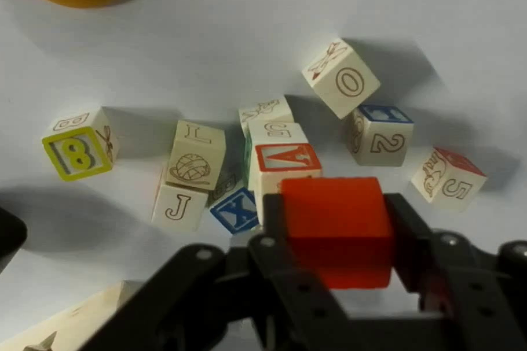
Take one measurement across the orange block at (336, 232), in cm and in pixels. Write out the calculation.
Actual span ~ 4.3 cm
Edges: (336, 177), (338, 289)
Span in the image = sqrt((338 - 336)**2 + (289 - 177)**2) = 112 px
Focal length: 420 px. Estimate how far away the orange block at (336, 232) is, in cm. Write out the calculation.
Distance = focal length * actual span / span in the image = 420 * 4.3 / 112 = 16.1 cm
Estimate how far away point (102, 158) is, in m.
0.252
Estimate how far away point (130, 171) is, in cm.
29.2
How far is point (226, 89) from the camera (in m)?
0.270
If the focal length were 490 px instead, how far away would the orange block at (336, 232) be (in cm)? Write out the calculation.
Distance = focal length * actual span / span in the image = 490 * 4.3 / 112 = 18.8 cm
